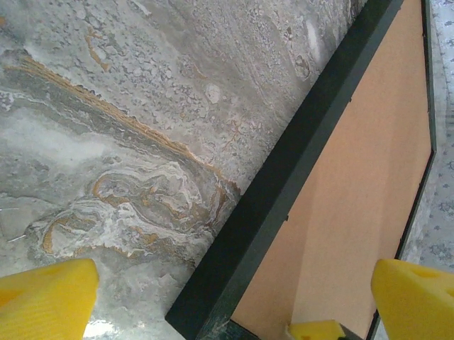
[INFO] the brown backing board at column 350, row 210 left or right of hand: right
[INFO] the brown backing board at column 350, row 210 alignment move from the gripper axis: right by 11.4 cm, down by 8.1 cm
